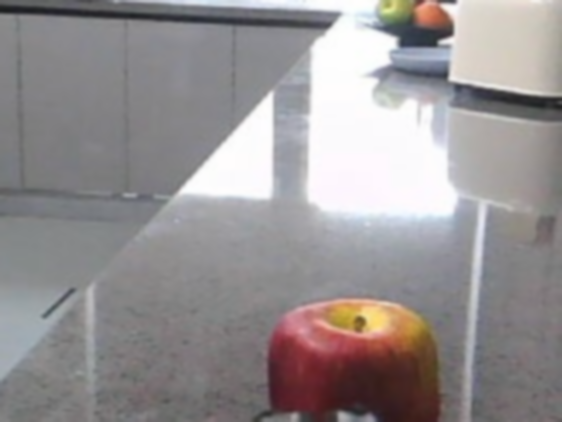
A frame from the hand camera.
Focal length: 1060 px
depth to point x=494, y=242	0.799 m
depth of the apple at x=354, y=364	0.411 m
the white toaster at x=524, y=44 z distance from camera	1.592 m
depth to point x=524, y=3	1.581 m
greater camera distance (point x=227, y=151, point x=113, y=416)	Point x=227, y=151
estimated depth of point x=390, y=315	0.435 m
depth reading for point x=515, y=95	1.645 m
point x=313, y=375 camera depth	0.414 m
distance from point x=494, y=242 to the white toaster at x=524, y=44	0.864 m
